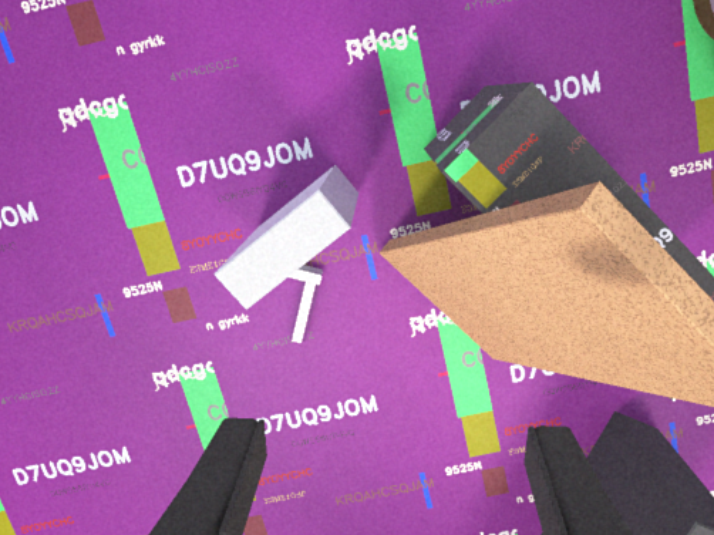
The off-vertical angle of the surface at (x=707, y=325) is 65°.
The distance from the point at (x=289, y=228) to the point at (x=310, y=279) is 0.089 meters.
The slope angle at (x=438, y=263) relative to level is 64°.
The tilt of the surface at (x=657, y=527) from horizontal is 90°.
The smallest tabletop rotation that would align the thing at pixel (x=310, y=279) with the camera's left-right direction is 76°.
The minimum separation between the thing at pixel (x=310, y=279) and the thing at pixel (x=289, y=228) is 0.006 meters.
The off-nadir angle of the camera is 17°.
